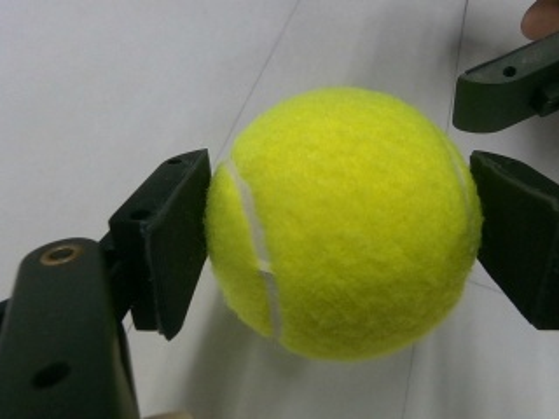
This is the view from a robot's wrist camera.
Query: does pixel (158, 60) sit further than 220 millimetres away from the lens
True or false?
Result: False
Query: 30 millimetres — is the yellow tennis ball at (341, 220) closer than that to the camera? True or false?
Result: False
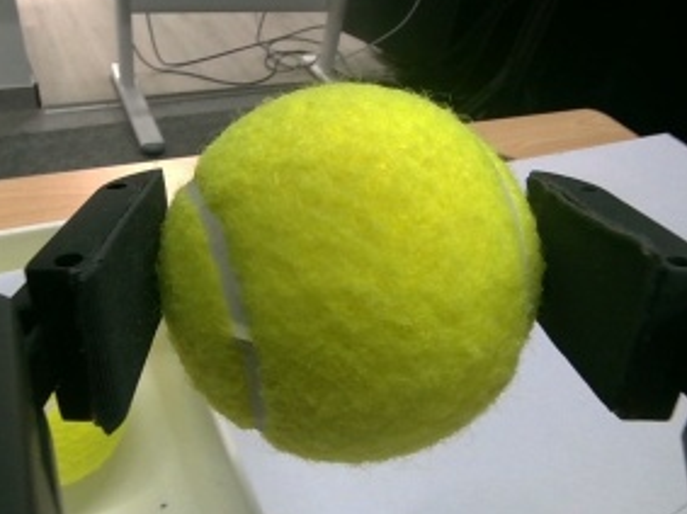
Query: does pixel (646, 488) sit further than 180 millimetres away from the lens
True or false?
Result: True
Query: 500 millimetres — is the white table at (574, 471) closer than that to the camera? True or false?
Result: True
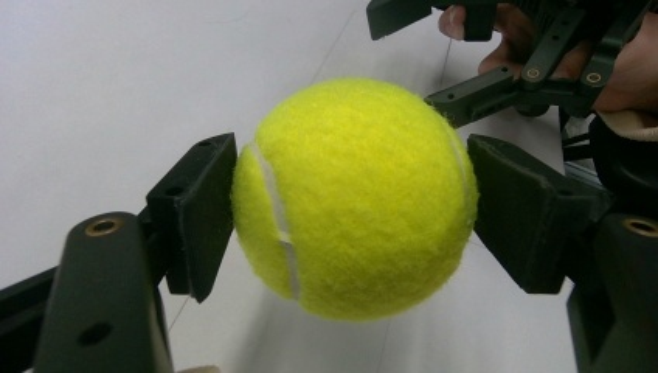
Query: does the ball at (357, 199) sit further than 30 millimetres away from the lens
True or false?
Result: True
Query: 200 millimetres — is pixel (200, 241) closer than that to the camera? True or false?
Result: True
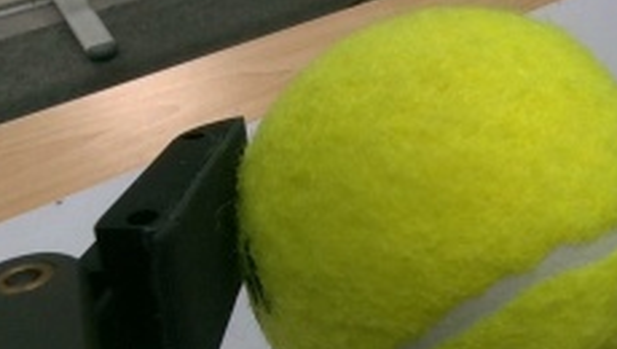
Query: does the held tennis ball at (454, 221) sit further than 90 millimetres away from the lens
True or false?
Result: False
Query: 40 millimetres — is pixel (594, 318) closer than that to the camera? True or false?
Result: False
